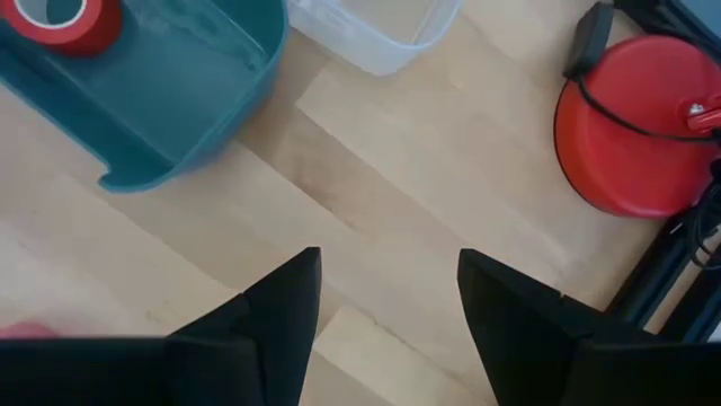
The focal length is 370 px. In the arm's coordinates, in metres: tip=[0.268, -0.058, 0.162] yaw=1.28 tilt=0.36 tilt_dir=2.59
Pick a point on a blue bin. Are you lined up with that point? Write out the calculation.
Blue bin: at (151, 102)
Spot straight below the gripper: (350, 223)
Offset right in the picture ≈ -0.147 m
Offset up in the picture ≈ 0.090 m
Picture right, in the arm's axes = (cos(yaw), sin(yaw)) = (cos(1.28), sin(1.28)) = (0.287, 0.958)
Picture up, in the arm's axes = (-sin(yaw), cos(yaw)) = (-0.958, 0.287)
Move = offset right * picture right + offset up * picture up = -0.147 * (0.287, 0.958) + 0.090 * (-0.958, 0.287) = (-0.128, -0.115) m
Goal = tip + move = (0.268, -0.058) + (-0.128, -0.115) = (0.140, -0.173) m
Length of the move = sqrt((-0.128)^2 + (-0.115)^2) = 0.172 m
Lined up (within 0.02 m)? 0.172 >= 0.02, so no
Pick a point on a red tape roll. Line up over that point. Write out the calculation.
Red tape roll: at (81, 37)
Spot straight below the gripper: (350, 223)
Offset right in the picture ≈ -0.179 m
Offset up in the picture ≈ 0.124 m
Picture right, in the arm's axes = (cos(yaw), sin(yaw)) = (cos(1.28), sin(1.28)) = (0.287, 0.958)
Picture up, in the arm's axes = (-sin(yaw), cos(yaw)) = (-0.958, 0.287)
Move = offset right * picture right + offset up * picture up = -0.179 * (0.287, 0.958) + 0.124 * (-0.958, 0.287) = (-0.170, -0.136) m
Goal = tip + move = (0.268, -0.058) + (-0.170, -0.136) = (0.098, -0.194) m
Length of the move = sqrt((-0.170)^2 + (-0.136)^2) = 0.218 m
Lined up before the move (within 0.02 m)? 0.218 >= 0.02, so no
